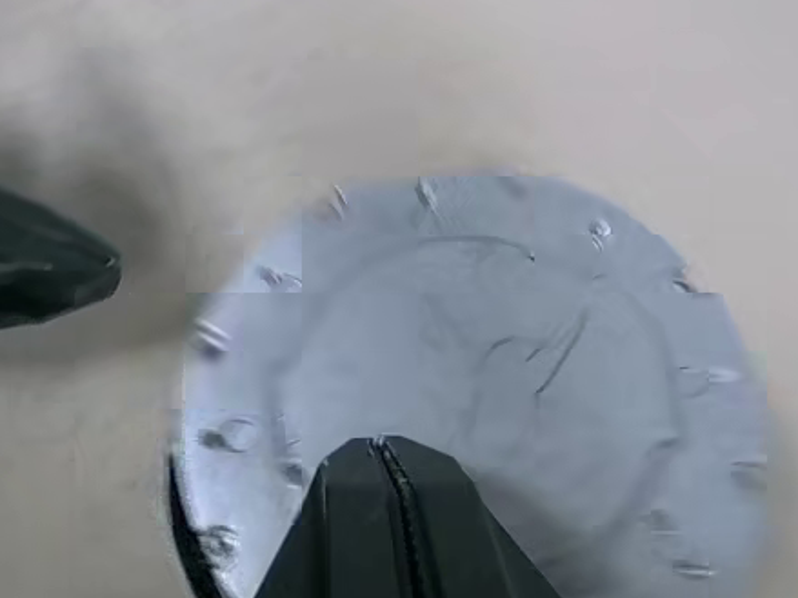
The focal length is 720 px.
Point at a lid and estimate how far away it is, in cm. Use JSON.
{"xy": [518, 398], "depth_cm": 10.5}
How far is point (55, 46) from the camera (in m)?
0.220
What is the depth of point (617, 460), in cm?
10.1
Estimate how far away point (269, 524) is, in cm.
10.2
